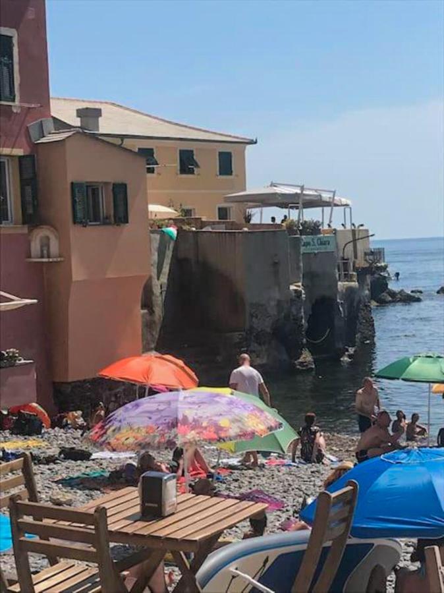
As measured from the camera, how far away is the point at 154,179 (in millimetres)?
40656

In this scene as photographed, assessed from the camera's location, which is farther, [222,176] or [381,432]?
[222,176]

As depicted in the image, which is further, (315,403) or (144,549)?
(315,403)

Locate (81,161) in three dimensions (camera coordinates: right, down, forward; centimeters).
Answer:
(-331, -317, 2105)

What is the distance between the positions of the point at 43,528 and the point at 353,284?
3855cm

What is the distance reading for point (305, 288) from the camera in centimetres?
3662

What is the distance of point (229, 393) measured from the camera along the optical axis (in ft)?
30.6

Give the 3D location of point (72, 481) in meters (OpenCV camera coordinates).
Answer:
(-2.01, 2.49, 12.04)

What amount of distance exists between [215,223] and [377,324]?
90.8ft

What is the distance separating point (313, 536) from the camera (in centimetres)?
479

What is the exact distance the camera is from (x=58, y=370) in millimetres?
21547

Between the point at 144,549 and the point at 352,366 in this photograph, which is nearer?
the point at 144,549

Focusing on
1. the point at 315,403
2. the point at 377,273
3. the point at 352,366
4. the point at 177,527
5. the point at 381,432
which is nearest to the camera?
the point at 177,527

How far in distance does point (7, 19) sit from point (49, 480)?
12027 mm

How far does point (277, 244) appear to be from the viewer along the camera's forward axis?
102 feet

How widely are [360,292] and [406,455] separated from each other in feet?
132

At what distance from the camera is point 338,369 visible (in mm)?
36438

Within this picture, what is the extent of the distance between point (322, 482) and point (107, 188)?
12053 millimetres

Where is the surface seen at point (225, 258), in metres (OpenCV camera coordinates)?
(0.12, -1.29, 30.56)

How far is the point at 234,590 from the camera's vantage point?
489cm

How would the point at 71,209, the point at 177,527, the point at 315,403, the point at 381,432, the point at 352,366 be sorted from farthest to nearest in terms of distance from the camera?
1. the point at 352,366
2. the point at 315,403
3. the point at 71,209
4. the point at 381,432
5. the point at 177,527

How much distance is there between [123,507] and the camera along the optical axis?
5770mm

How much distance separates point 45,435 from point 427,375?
7.44 m
